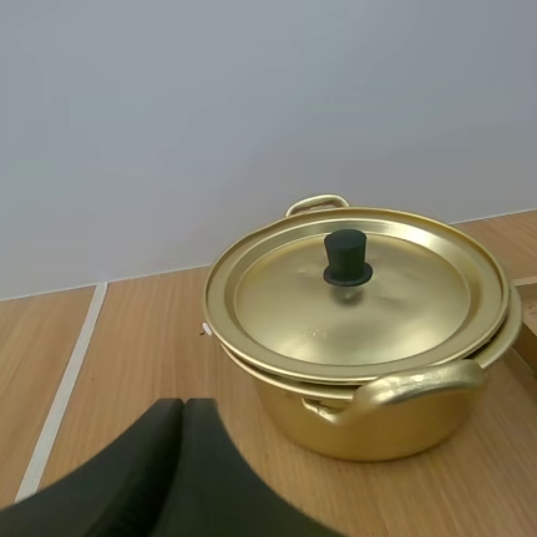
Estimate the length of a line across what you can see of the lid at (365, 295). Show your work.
Actual span ≈ 16.3 cm
Edges: (206, 295), (507, 295)
Span in the image = 507 − 206 = 301 px
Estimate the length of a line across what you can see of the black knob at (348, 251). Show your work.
Actual span ≈ 3.1 cm
Edges: (348, 229), (348, 285)
Span in the image = 285 − 229 = 56 px
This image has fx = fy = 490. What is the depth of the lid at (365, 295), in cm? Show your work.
Depth = focal length × actual span / span in the image = 490 × 16.3 / 301 = 26.5 cm
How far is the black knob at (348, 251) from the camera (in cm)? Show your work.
Depth = focal length × actual span / span in the image = 490 × 3.1 / 56 = 27.1 cm
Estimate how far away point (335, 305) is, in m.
0.261
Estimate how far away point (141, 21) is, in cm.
37.7
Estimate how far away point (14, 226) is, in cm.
46.4
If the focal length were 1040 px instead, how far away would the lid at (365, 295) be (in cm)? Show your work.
Depth = focal length × actual span / span in the image = 1040 × 16.3 / 301 = 56.3 cm
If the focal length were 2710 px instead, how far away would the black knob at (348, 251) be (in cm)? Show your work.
Depth = focal length × actual span / span in the image = 2710 × 3.1 / 56 = 150.0 cm
